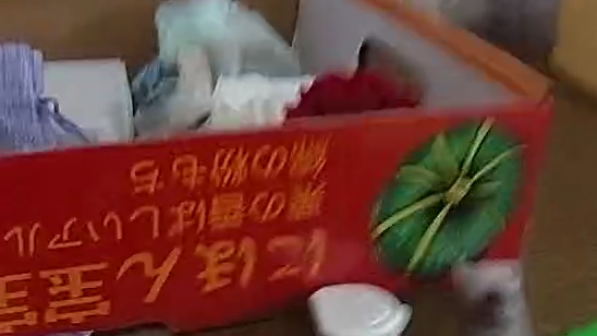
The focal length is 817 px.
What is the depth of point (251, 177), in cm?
23.4
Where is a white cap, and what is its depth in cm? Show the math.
Pixel: (349, 317)
Edges: (311, 322), (409, 322)
Size in the image = 409 - 311 = 98 px
True size ~ 3.1 cm
Distance from the camera = focal length * true size / size in the image = 817 * 3.1 / 98 = 25.8 cm
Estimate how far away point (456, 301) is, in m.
0.27
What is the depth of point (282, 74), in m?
0.39
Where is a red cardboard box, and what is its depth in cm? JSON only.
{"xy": [11, 273], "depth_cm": 23.0}
